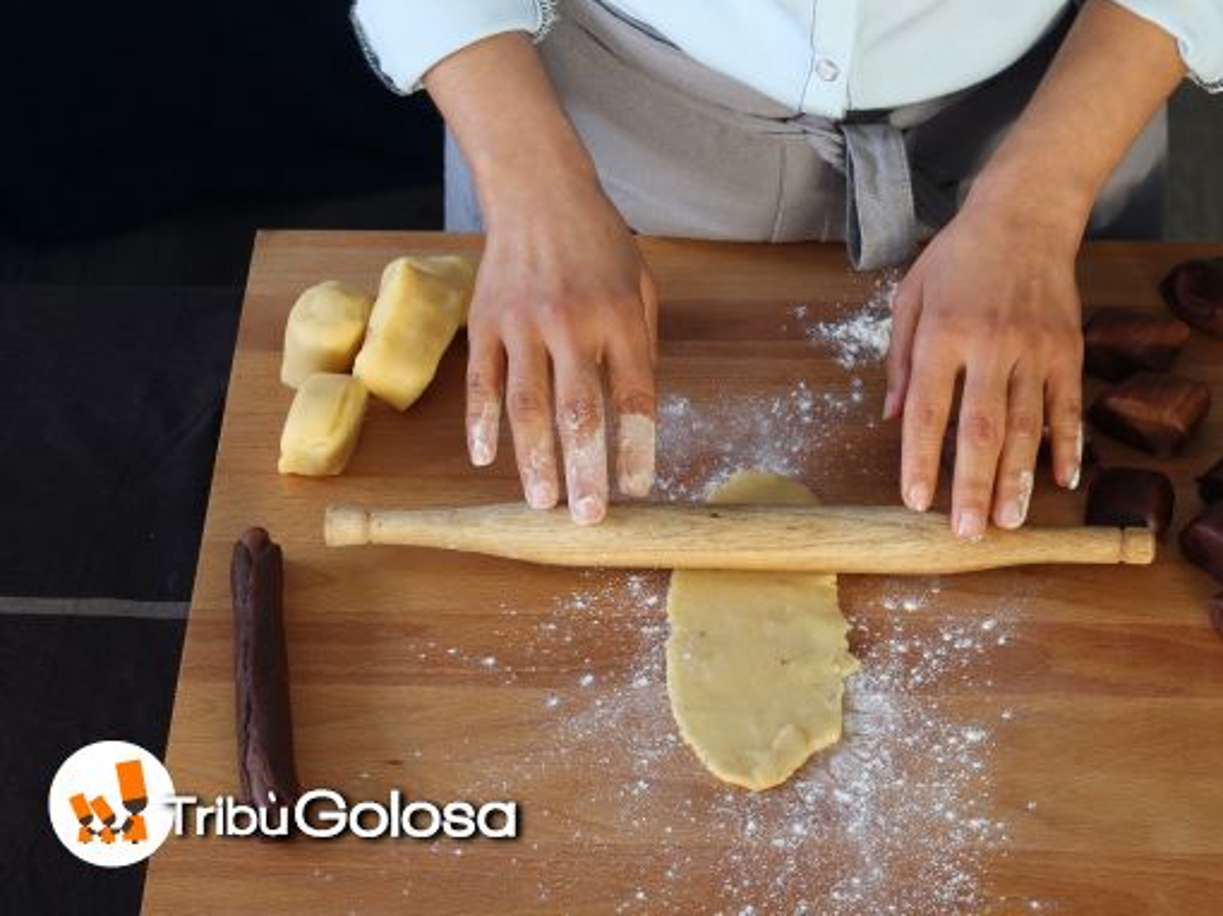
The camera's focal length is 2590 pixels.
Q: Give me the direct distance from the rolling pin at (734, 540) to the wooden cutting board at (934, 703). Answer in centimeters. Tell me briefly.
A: My estimate is 13 centimetres.
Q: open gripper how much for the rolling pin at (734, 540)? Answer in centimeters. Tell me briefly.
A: I'd say 3 centimetres.
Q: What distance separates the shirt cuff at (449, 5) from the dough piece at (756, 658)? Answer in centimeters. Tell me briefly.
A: roughly 37 centimetres
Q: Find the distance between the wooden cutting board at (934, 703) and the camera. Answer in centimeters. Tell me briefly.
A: It's roughly 128 centimetres from the lens.
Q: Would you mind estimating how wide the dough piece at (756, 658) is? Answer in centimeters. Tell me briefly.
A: About 9 centimetres across.
